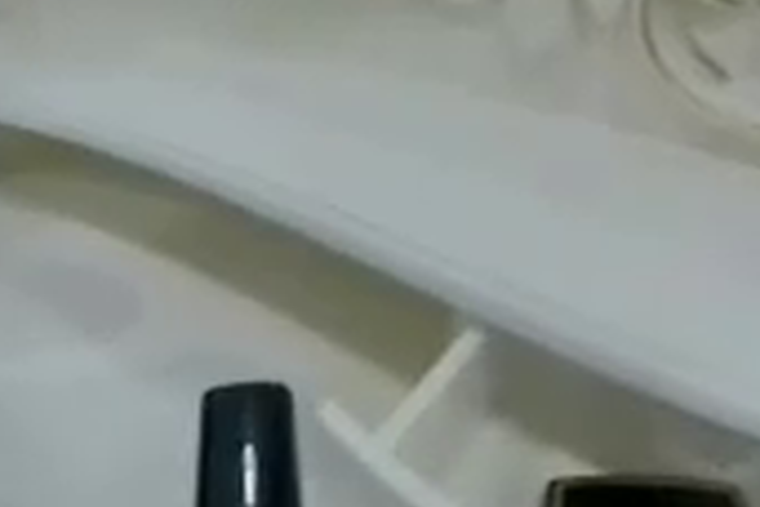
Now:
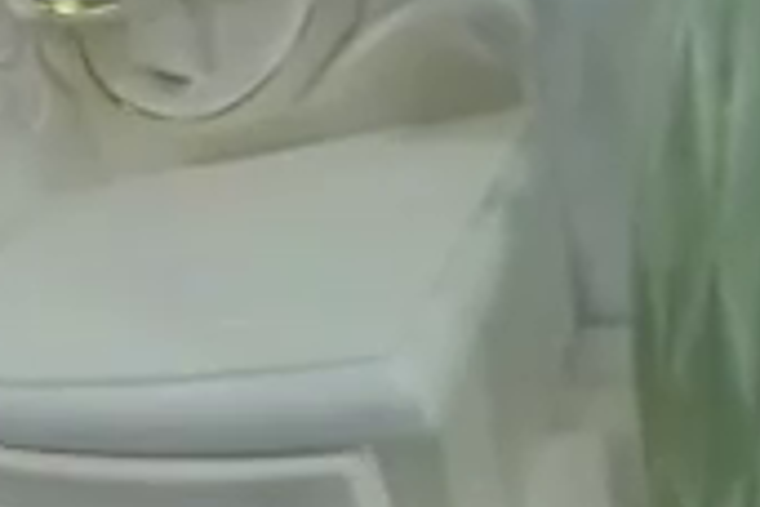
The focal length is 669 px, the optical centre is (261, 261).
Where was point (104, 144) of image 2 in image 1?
[596, 83]
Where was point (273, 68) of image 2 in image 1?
out of view
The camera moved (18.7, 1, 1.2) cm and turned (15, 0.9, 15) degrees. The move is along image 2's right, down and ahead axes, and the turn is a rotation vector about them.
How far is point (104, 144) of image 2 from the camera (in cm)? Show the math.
Match in image 1: (596, 83)
Lens distortion: too large to triangulate
Depth ≈ 26.8 cm
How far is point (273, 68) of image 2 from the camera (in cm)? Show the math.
Match in image 1: out of view, so can't triangulate
Depth ≈ 20.6 cm
